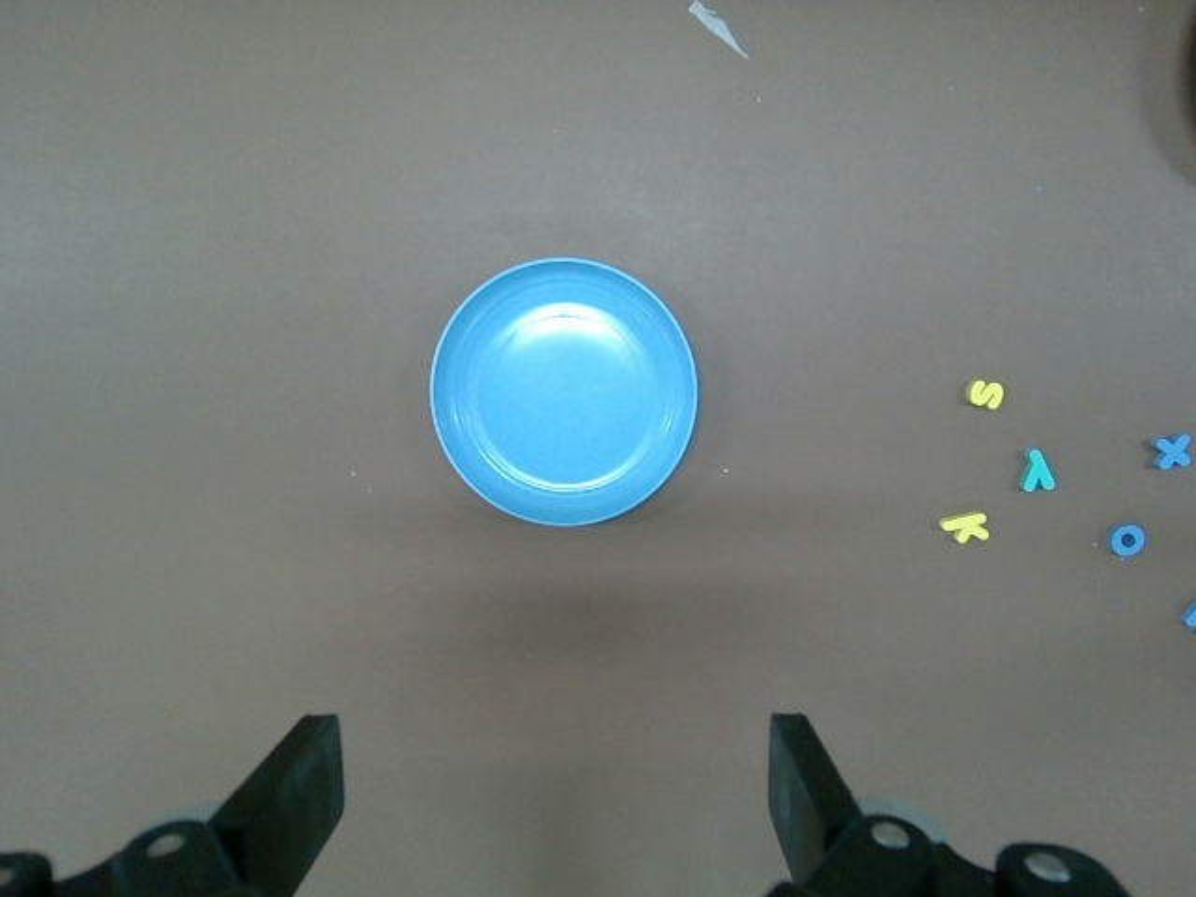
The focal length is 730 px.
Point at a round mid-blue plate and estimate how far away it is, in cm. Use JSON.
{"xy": [563, 365], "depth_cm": 55.0}
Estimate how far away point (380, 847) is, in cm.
62.2
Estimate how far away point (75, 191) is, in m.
0.546
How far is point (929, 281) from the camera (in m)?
0.537
